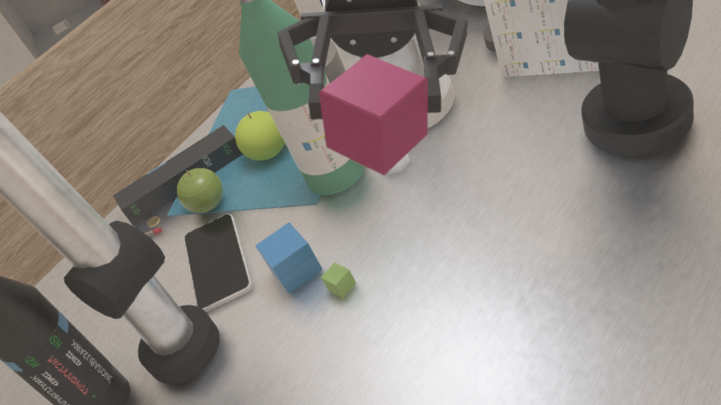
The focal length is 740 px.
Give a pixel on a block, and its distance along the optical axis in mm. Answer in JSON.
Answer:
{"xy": [338, 280], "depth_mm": 889}

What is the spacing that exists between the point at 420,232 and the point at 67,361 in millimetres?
436

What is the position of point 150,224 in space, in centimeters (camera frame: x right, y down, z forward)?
(-31.7, 3.3, 112.5)

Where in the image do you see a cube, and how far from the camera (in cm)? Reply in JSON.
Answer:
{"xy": [375, 113], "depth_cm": 47.8}

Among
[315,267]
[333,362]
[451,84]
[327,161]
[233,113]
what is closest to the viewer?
[333,362]

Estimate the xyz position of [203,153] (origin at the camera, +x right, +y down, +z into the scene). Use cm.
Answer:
(-24.3, -7.6, 114.8)

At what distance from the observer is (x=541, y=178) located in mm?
934

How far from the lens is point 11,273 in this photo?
145.4cm

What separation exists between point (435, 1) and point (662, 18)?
593 mm

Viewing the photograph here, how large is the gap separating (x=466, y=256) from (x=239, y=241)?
1.066 feet

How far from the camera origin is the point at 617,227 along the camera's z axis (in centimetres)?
84.3

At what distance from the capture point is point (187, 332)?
2.898 feet

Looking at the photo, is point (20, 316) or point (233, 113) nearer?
point (20, 316)

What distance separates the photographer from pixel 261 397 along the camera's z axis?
0.84 meters

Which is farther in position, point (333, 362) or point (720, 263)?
point (333, 362)

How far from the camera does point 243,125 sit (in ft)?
3.63

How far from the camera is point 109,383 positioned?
87.1 centimetres

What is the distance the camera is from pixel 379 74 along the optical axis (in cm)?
50.7

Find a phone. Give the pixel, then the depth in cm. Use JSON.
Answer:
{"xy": [216, 263], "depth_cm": 100.7}

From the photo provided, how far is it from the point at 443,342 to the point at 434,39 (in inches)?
23.51
